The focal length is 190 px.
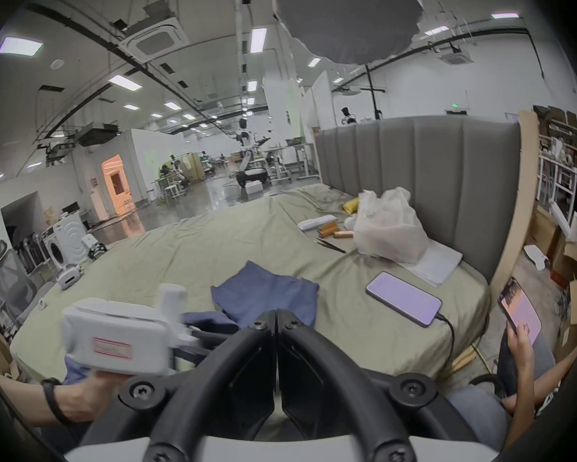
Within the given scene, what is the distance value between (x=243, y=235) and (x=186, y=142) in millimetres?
7759

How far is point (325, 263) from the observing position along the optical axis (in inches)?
20.03

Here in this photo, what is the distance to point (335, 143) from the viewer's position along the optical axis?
2.942ft

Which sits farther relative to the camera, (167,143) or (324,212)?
(167,143)

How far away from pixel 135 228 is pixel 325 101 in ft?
14.994

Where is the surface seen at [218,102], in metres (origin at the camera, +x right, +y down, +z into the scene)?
(-2.749, -5.154, 6.269)

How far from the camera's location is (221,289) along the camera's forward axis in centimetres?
47.4

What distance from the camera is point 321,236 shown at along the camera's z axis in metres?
0.641

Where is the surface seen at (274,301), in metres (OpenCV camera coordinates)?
(-0.028, 0.154, 0.398)

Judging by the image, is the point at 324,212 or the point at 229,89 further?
the point at 229,89

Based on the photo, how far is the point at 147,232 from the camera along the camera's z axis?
108.4 centimetres

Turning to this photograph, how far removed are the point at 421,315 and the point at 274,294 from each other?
318mm

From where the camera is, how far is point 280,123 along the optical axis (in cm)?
546.4

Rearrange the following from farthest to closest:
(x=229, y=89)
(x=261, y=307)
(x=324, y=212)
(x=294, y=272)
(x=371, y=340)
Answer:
1. (x=229, y=89)
2. (x=324, y=212)
3. (x=294, y=272)
4. (x=261, y=307)
5. (x=371, y=340)

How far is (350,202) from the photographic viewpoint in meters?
0.783

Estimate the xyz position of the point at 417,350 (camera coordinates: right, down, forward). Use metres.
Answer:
(0.225, 0.205, 0.241)

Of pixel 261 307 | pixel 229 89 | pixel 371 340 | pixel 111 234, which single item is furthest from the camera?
pixel 229 89

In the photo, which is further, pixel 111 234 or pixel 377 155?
pixel 111 234

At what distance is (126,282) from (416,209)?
3.525ft

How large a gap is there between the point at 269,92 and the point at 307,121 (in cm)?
275.0

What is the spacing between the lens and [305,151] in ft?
13.149

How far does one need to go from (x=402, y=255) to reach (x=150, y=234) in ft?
4.324

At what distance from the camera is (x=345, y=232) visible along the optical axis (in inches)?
24.38
